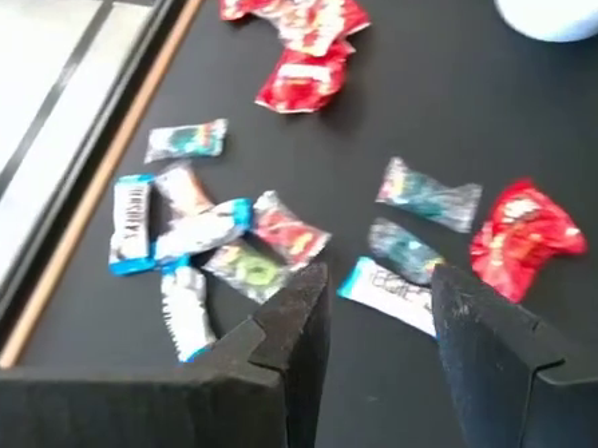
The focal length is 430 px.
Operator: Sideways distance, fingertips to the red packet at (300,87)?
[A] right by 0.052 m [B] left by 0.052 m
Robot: B
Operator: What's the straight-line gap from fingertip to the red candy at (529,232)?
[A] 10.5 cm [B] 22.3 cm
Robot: B
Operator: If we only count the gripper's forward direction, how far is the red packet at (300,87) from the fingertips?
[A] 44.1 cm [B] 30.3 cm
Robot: B
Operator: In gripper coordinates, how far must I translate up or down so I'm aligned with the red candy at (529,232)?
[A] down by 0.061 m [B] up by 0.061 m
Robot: A
